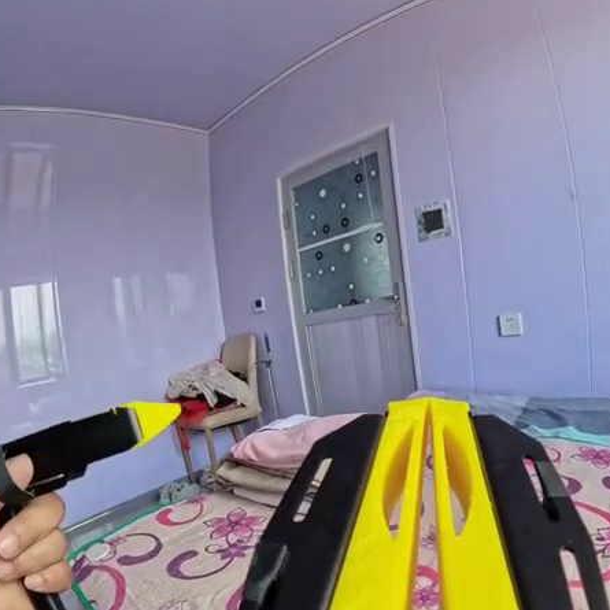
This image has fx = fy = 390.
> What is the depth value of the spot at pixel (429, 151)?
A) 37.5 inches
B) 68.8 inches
B
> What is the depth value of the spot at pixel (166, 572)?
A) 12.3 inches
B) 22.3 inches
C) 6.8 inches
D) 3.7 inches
B
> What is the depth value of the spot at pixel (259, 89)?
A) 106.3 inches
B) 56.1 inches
A
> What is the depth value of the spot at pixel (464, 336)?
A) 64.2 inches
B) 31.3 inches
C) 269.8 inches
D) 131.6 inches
A
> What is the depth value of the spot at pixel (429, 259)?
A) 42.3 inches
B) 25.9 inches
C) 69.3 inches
C
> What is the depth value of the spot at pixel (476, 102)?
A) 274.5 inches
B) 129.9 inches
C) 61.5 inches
C
